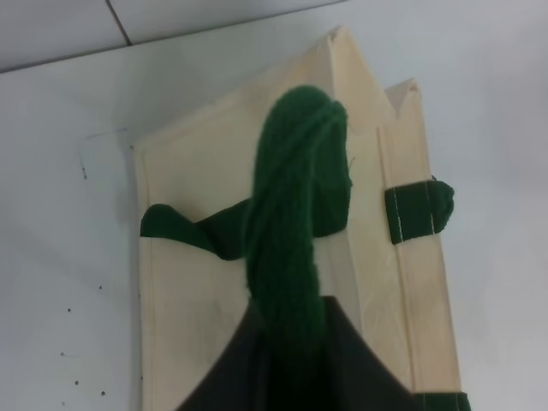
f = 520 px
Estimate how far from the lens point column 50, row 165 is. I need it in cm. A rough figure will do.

about 47 centimeters

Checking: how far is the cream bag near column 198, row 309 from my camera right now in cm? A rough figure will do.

about 44 centimeters

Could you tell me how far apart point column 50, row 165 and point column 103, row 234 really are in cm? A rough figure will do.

about 8 centimeters

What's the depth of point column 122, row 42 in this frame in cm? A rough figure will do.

about 48 centimeters

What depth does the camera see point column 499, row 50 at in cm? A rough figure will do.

about 48 centimeters

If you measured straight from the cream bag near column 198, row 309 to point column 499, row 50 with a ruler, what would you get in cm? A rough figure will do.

about 36 centimeters

